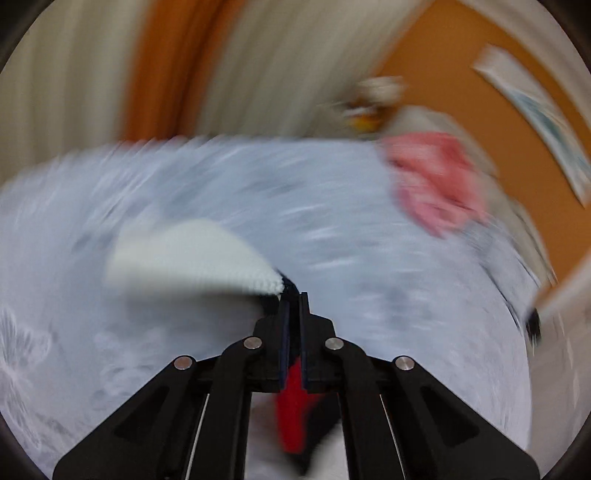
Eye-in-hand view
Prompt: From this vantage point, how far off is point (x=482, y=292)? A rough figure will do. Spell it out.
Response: Sixty-eight centimetres

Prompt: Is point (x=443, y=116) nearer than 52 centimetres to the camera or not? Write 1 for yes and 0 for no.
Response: 0

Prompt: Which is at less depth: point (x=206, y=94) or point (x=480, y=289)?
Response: Point (x=480, y=289)

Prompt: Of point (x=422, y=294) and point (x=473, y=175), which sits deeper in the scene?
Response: Point (x=473, y=175)

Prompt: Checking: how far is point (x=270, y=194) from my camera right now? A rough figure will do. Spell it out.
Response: Thirty-nine centimetres

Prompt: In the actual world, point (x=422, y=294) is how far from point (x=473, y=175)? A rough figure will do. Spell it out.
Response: One hundred sixteen centimetres

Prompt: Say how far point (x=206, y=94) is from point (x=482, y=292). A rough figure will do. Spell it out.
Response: One hundred forty-eight centimetres

